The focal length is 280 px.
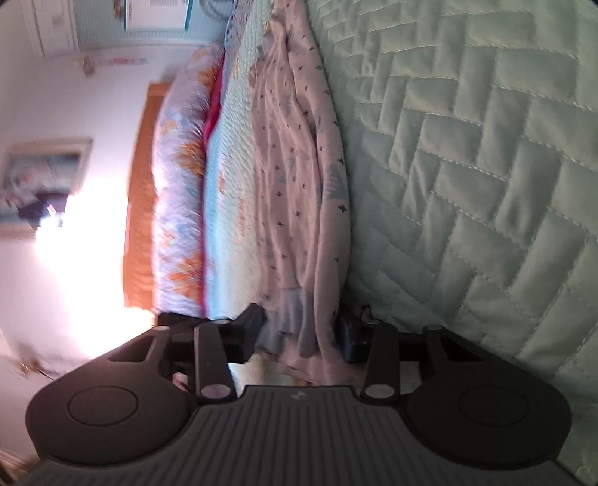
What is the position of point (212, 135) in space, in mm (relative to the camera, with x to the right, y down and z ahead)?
(-404, -504, 1166)

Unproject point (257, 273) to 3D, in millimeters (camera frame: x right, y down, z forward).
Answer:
(-58, 38, 377)

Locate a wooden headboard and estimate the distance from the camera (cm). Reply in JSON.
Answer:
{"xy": [140, 194], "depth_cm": 143.8}

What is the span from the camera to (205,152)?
4.069ft

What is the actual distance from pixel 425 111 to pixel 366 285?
9.1cm

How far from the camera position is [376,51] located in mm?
127

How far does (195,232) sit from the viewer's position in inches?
43.58

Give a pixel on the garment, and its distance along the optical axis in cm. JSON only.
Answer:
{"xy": [299, 187], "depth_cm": 20.2}

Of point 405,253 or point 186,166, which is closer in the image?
point 405,253

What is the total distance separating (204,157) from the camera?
4.000ft

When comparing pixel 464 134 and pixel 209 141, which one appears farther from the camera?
pixel 209 141

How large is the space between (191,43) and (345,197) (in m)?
2.799

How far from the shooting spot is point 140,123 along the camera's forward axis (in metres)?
1.519

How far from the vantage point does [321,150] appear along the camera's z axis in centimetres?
16.7

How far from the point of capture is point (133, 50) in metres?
1.710

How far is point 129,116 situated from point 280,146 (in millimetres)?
2054

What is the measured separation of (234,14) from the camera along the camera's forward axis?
112.4 centimetres

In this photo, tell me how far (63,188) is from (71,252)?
462 millimetres

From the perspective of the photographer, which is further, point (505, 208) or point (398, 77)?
point (398, 77)
